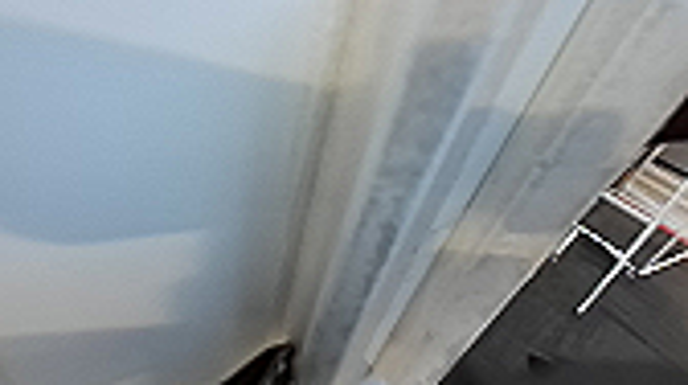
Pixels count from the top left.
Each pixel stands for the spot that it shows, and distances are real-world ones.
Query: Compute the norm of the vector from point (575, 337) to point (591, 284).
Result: 1.1 feet
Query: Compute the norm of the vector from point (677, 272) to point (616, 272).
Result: 1.3 feet
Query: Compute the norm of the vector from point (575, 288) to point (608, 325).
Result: 0.6 feet
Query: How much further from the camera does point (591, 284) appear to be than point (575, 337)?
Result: 0.7 feet
